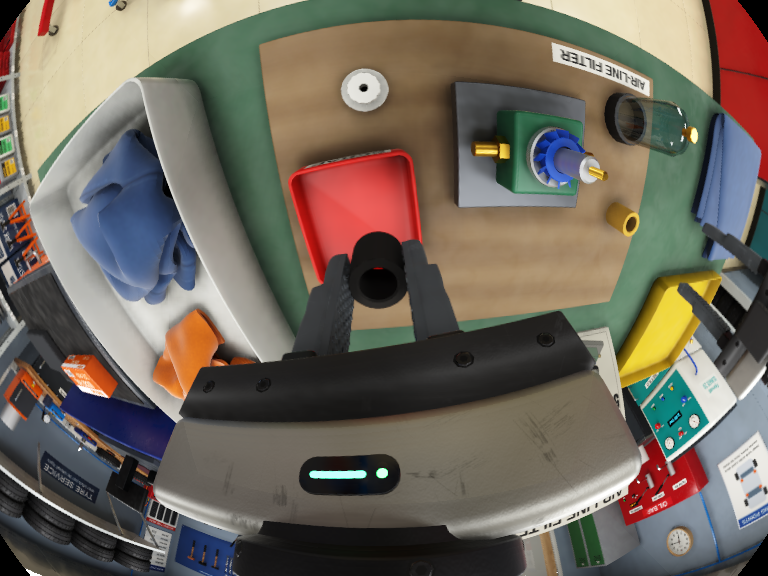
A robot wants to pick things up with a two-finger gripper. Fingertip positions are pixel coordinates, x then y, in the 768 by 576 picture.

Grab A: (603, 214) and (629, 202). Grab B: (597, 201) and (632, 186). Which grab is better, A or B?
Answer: A

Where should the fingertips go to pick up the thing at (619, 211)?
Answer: [[608, 234], [625, 196]]

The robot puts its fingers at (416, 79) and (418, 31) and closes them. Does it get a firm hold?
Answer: No

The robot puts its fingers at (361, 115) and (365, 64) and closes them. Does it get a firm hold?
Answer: Yes

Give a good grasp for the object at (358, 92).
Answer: [[337, 101], [391, 79]]

